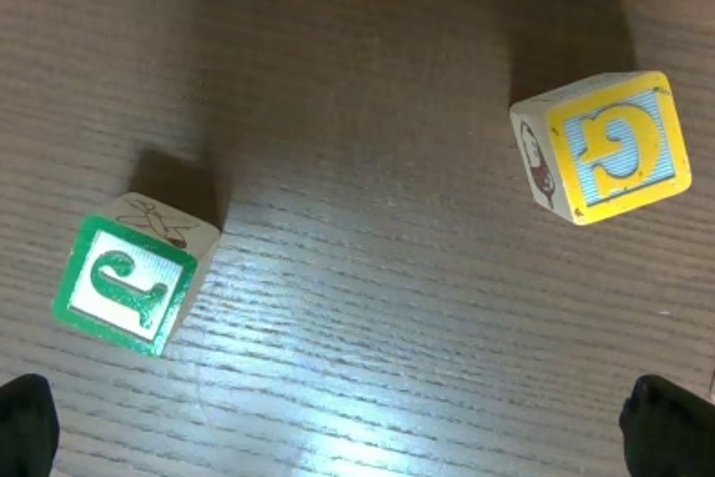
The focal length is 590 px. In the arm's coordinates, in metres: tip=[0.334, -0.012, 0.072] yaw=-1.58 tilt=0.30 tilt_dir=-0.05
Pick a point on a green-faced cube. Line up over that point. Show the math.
Green-faced cube: pixel (142, 253)
Where the gripper would land: (328, 273)
Gap right in the image ≈ -0.045 m
Gap up in the image ≈ 0.013 m
Image right, in the arm's axes = (cos(yaw), sin(yaw)) = (cos(-1.58), sin(-1.58)) = (-0.009, -1.000)
Image up, in the arm's axes = (-sin(yaw), cos(yaw)) = (1.000, -0.009)
Move = gap right × image right + gap up × image up = -0.045 × (-0.009, -1.000) + 0.013 × (1.000, -0.009) = (0.013, 0.045) m
Target = tip + move = (0.334, -0.012) + (0.013, 0.045) = (0.347, 0.033) m
Length of the move = √(0.013² + 0.045²) = 0.047 m
Lined up before the move (within 0.02 m)? 0.047 ≥ 0.02, so no
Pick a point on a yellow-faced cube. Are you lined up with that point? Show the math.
Yellow-faced cube: pixel (597, 127)
Where the gripper would land: (328, 273)
Gap right in the image ≈ 0.064 m
Gap up in the image ≈ 0.045 m
Image right, in the arm's axes = (cos(yaw), sin(yaw)) = (cos(-1.58), sin(-1.58)) = (-0.009, -1.000)
Image up, in the arm's axes = (-sin(yaw), cos(yaw)) = (1.000, -0.009)
Move = gap right × image right + gap up × image up = 0.064 × (-0.009, -1.000) + 0.045 × (1.000, -0.009) = (0.044, -0.064) m
Target = tip + move = (0.334, -0.012) + (0.044, -0.064) = (0.378, -0.076) m
Length of the move = √(0.044² + (-0.064)²) = 0.078 m
Lined up (within 0.02 m)? 0.078 ≥ 0.02, so no
